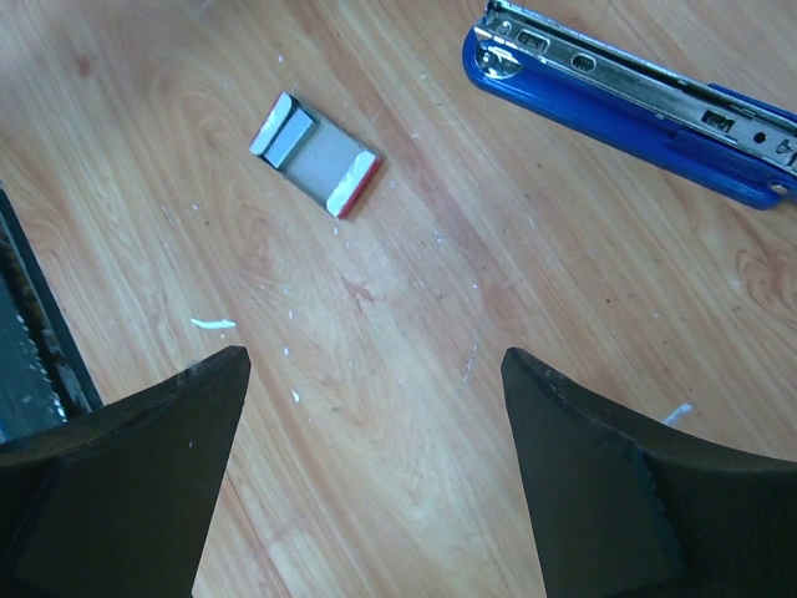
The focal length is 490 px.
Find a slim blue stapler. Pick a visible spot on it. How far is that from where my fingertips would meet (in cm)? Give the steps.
Where the fingertips would meet: at (373, 359), depth ≈ 14.9 cm
Slim blue stapler: at (729, 142), depth ≈ 18.1 cm
Ahead = object depth - fingertip depth = 18.1 - 14.9 = 3.2 cm
Right of the fingertips ≈ 13.2 cm
Down from the fingertips ≈ -7.7 cm
Total distance = √(ahead² + right² + down²) = √(3.2² + 13.2² + (-7.7)²) = 15.6 cm
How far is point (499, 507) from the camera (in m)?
0.237
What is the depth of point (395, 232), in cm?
25.5
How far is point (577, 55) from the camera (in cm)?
19.8
